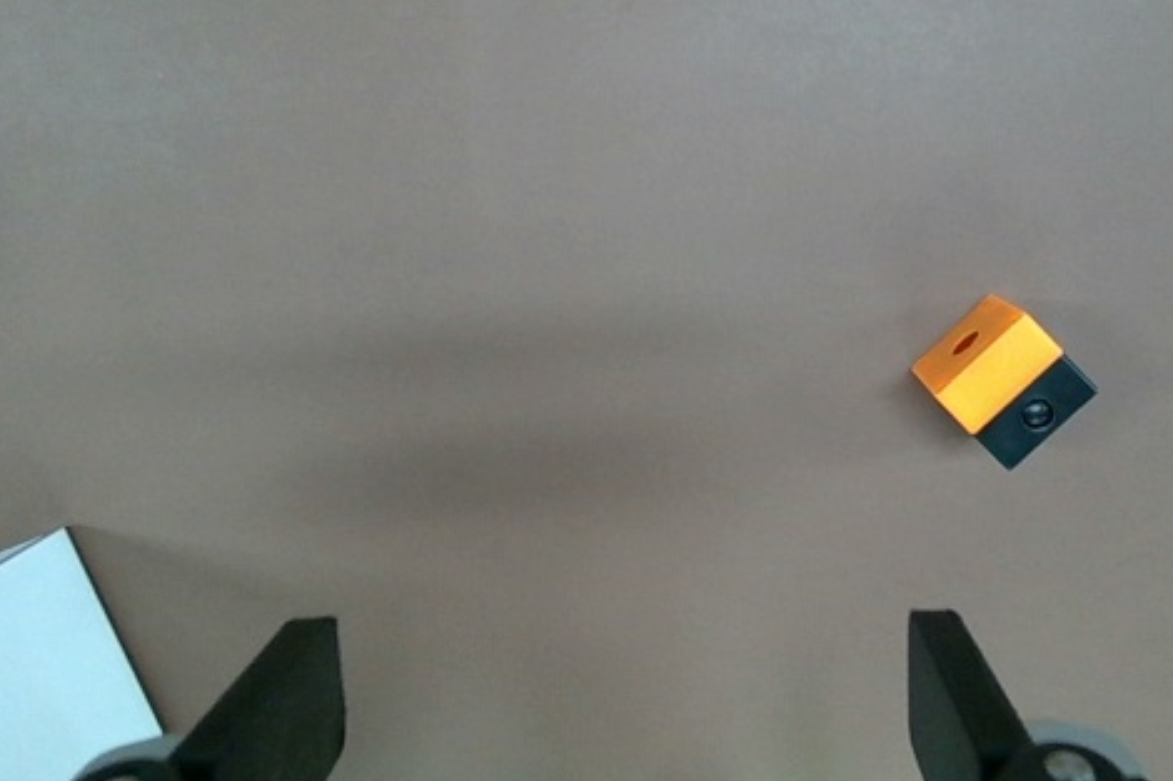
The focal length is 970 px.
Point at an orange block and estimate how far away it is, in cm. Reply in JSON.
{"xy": [997, 350], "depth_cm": 55.5}
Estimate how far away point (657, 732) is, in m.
0.672
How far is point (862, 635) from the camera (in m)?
0.658
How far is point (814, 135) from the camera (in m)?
0.614
